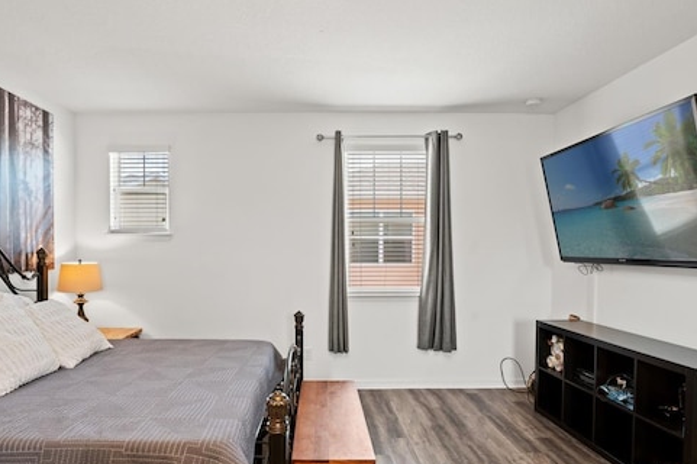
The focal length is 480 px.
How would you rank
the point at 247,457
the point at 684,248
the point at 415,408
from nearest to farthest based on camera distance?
the point at 247,457, the point at 684,248, the point at 415,408

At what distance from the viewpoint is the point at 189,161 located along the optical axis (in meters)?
4.40

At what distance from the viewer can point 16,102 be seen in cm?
348

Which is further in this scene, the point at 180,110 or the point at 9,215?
the point at 180,110

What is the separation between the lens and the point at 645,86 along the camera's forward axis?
346 centimetres

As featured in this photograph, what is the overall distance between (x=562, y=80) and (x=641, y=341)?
6.35 ft

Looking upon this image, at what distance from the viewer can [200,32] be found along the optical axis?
2786 mm

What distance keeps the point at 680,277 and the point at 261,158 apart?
3294 millimetres

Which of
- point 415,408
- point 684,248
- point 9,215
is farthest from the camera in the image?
point 415,408

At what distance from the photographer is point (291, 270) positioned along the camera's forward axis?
444 centimetres

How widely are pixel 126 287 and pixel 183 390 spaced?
2.54m

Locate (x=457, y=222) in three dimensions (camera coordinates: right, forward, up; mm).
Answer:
(1003, 4574, 79)

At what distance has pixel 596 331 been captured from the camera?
3495 millimetres

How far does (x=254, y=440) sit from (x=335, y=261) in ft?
8.31

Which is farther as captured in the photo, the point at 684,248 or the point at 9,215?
the point at 9,215

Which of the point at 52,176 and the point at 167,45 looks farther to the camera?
the point at 52,176

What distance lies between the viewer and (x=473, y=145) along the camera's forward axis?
4.61m

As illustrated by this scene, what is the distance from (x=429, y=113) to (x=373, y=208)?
101cm

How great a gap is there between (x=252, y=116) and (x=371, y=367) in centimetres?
257

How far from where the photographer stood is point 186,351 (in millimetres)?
2976

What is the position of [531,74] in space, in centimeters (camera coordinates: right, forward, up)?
(130, 361, 112)

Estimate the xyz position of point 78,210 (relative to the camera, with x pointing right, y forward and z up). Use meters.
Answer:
(-2.50, 4.32, 0.19)

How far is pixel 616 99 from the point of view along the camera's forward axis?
377 cm
